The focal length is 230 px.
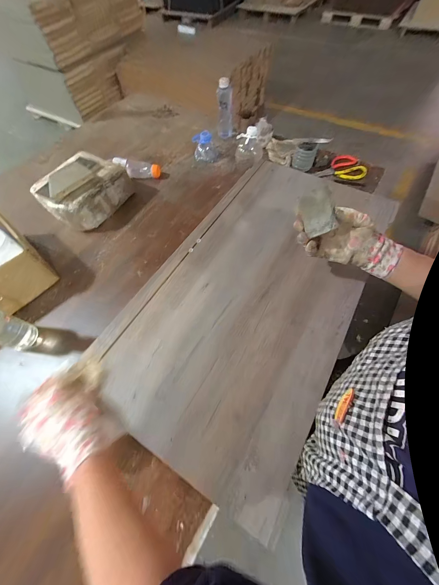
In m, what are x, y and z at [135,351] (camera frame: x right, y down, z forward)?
(-0.149, 0.104, 0.408)

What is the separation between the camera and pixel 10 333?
49.5 cm

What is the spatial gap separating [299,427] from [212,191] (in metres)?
0.702

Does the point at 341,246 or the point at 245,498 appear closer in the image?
the point at 245,498

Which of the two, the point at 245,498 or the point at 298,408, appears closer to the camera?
the point at 245,498

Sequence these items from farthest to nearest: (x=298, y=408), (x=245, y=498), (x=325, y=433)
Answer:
(x=298, y=408), (x=245, y=498), (x=325, y=433)

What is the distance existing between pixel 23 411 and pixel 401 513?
453 mm

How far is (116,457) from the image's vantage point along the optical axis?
42.9 cm

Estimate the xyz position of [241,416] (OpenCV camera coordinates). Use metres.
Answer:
(0.034, 0.196, 0.365)

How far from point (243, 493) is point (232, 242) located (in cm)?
44.1

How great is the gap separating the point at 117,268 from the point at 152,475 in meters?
0.491

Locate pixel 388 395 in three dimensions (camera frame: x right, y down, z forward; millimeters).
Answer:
(160, 98, 219)

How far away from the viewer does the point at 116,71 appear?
2032mm

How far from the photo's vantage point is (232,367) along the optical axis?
1.317 feet

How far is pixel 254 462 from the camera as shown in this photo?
13.11 inches

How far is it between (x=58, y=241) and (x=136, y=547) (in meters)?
0.754

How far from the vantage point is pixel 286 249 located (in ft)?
1.657

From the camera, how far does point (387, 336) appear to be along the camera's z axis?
29.7cm

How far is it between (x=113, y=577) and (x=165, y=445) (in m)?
0.133

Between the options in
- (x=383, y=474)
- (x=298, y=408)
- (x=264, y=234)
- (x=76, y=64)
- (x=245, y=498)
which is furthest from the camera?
(x=76, y=64)

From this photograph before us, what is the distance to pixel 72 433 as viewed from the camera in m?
0.317

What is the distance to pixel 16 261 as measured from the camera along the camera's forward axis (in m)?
0.547

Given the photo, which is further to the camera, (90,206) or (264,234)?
(90,206)
